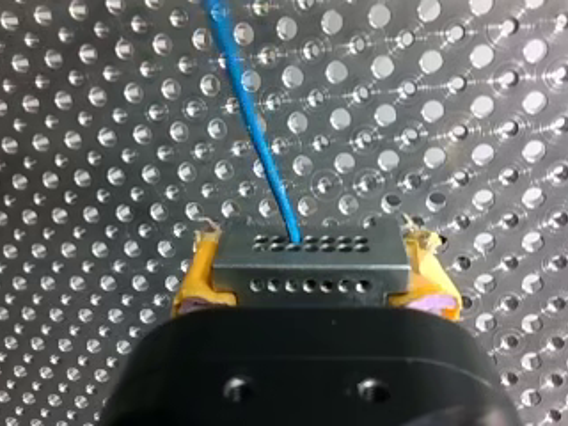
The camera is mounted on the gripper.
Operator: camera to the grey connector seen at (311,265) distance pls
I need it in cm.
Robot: 11.3 centimetres.
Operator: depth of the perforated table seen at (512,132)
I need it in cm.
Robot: 22.1 centimetres.
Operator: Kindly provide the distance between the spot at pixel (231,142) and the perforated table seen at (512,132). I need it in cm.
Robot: 12.6 centimetres.
